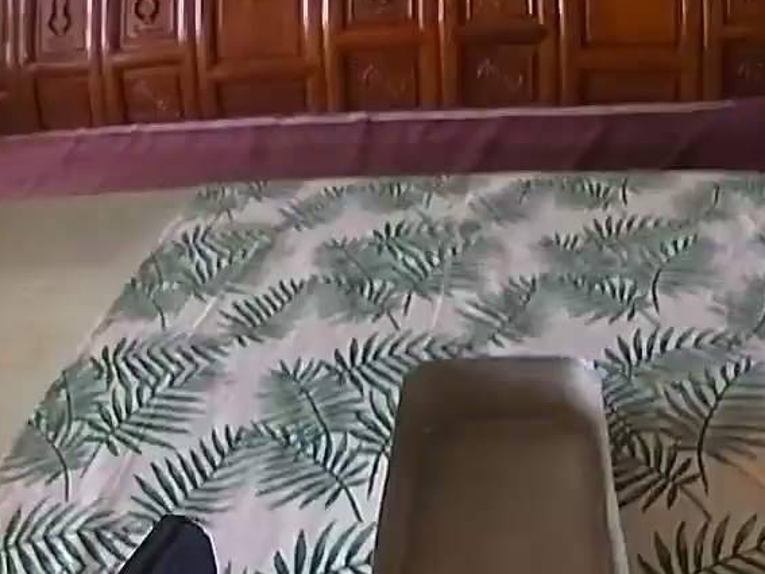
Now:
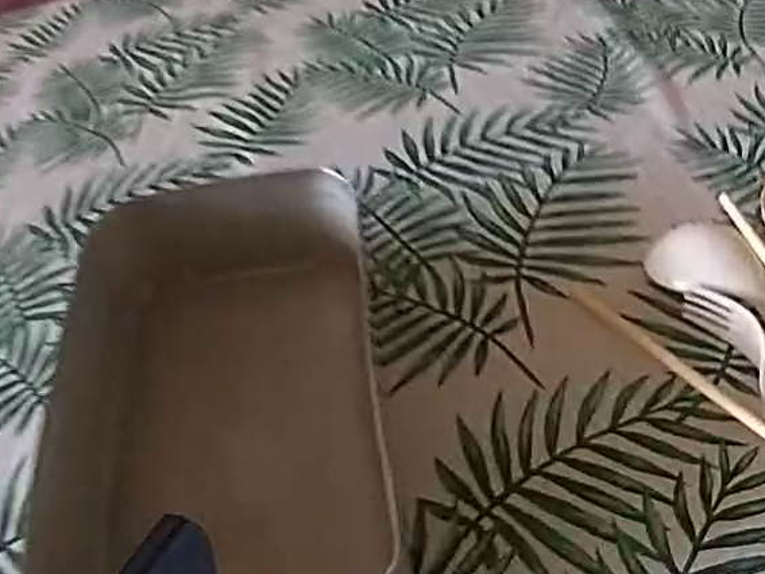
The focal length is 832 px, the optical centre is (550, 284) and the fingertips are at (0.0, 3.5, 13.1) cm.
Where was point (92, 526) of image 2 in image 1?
out of view
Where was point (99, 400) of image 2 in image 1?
[402, 496]
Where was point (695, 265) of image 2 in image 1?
out of view
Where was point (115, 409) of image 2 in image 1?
[408, 504]
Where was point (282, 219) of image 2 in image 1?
[542, 389]
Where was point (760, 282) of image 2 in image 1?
out of view
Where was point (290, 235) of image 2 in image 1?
[548, 401]
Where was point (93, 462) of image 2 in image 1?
[398, 536]
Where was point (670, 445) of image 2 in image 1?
out of view
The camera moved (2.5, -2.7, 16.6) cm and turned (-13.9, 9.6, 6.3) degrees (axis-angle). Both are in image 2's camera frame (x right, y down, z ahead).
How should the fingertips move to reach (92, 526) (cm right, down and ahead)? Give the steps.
Match in image 1: out of view, so can't triangulate
Depth by eye ≈ 25.6 cm
Right of the camera ≈ -16.4 cm
Down from the camera ≈ 8.6 cm
Offset = (right, down, depth) − fingertips = (-16.4, 8.6, 25.6) − (0.0, 3.5, 13.1) = (-16.4, 5.1, 12.5) cm
Between the fingers? no
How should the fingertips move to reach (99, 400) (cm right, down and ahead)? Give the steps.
Match in image 1: (402, 496)
Lens distortion: too large to triangulate
Depth by eye ≈ 29.3 cm
Right of the camera ≈ -17.9 cm
Down from the camera ≈ 4.6 cm
Offset = (right, down, depth) − fingertips = (-17.9, 4.6, 29.3) − (0.0, 3.5, 13.1) = (-17.9, 1.1, 16.2) cm
Between the fingers? no
